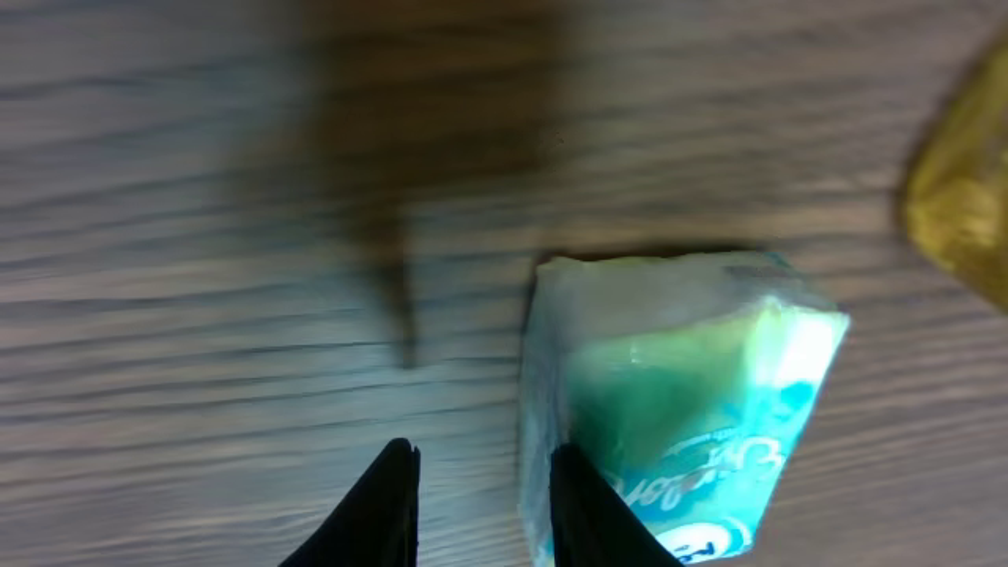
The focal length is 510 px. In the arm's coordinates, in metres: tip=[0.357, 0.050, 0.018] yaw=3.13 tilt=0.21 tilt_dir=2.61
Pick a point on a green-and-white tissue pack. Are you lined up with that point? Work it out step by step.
Green-and-white tissue pack: at (681, 345)
Going straight down, the gripper lands at: (480, 384)
Gap right in the image ≈ 0.030 m
Gap up in the image ≈ 0.027 m
Image right, in the arm's axes = (cos(yaw), sin(yaw)) = (cos(3.13), sin(3.13)) = (-1.000, 0.012)
Image up, in the arm's axes = (-sin(yaw), cos(yaw)) = (-0.012, -1.000)
Move = gap right × image right + gap up × image up = 0.030 × (-1.000, 0.012) + 0.027 × (-0.012, -1.000) = (-0.030, -0.027) m
New position = tip + move = (0.357, 0.050) + (-0.030, -0.027) = (0.327, 0.023) m
Distance to move = √((-0.030)² + (-0.027)²) = 0.040 m
Lined up (within 0.02 m)? 0.040 ≥ 0.02, so no
